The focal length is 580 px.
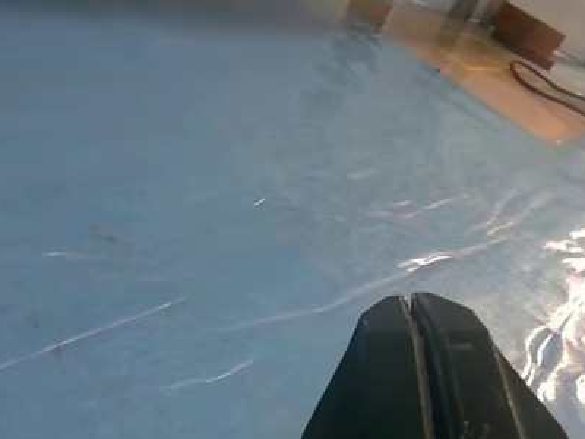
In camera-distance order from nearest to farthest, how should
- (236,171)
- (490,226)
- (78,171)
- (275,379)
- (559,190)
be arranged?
(275,379) < (78,171) < (236,171) < (490,226) < (559,190)

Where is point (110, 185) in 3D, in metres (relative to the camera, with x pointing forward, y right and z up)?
(0.242, -0.073, 0.013)

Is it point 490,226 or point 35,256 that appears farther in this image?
point 490,226

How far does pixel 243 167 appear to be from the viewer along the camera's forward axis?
0.965 ft

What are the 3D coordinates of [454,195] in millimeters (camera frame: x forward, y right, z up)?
(366, 104, 15)

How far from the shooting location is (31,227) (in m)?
0.21

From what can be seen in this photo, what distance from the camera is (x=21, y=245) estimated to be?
0.20m

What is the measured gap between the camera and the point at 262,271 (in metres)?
0.23

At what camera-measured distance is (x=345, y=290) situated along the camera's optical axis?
0.789 feet

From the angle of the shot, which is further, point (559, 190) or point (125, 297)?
point (559, 190)

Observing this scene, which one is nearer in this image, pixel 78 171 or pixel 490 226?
pixel 78 171

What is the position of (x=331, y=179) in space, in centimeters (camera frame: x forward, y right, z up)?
(31.9, 2.2, 2.1)

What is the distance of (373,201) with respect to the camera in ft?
1.04

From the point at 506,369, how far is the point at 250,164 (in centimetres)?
23.8

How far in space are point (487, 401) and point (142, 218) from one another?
187 millimetres

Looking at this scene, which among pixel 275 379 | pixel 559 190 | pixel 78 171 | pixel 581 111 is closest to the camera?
pixel 275 379

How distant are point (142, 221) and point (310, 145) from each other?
14.0 cm

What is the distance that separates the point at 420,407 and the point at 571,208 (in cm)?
42.1

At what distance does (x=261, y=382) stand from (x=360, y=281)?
8.1cm

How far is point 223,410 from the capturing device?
0.17 meters

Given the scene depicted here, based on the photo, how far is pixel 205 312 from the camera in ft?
0.66

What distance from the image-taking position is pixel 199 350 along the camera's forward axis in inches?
7.32

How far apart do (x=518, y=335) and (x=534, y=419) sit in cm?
21.0
